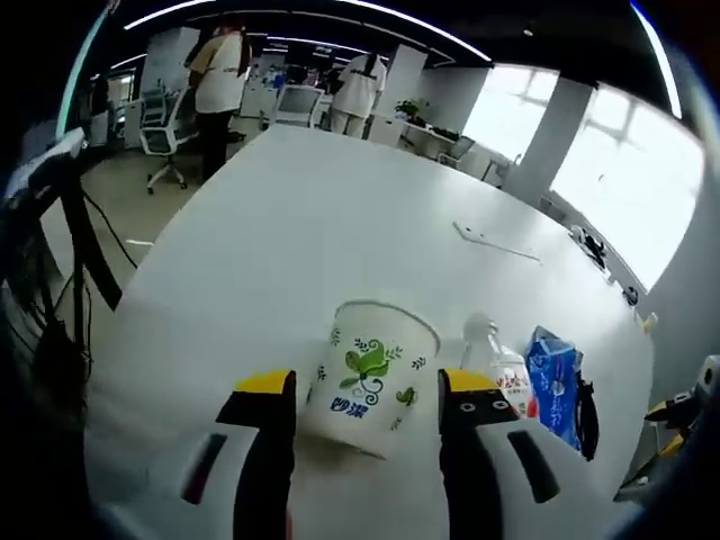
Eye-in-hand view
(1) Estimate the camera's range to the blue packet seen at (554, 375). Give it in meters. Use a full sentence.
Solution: The blue packet seen at (554, 375) is at a depth of 0.176 metres.
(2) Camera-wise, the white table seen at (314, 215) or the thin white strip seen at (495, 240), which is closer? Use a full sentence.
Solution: For the white table seen at (314, 215) versus the thin white strip seen at (495, 240), closer to the camera is the white table.
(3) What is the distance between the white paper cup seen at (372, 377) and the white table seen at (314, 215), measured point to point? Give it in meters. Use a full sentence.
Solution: The 3D distance between the white paper cup seen at (372, 377) and the white table seen at (314, 215) comes to 0.246 metres.
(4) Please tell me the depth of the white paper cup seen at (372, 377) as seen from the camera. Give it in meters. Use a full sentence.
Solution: Relative to the camera, the white paper cup seen at (372, 377) sits at a depth of 0.104 metres.
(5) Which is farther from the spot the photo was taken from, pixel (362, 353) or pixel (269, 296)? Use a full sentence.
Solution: Of pixel (362, 353) and pixel (269, 296), the one sitting further away is pixel (269, 296).
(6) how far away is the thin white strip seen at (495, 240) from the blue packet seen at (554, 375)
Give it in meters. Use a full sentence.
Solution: The distance from the blue packet seen at (554, 375) to the thin white strip seen at (495, 240) is 0.331 metres.
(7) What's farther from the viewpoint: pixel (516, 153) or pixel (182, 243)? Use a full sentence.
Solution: Between pixel (516, 153) and pixel (182, 243), the greater distance from the camera belongs to pixel (516, 153).
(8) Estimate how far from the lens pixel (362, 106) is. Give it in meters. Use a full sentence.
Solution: Pixel (362, 106) sits 2.091 metres from the camera.
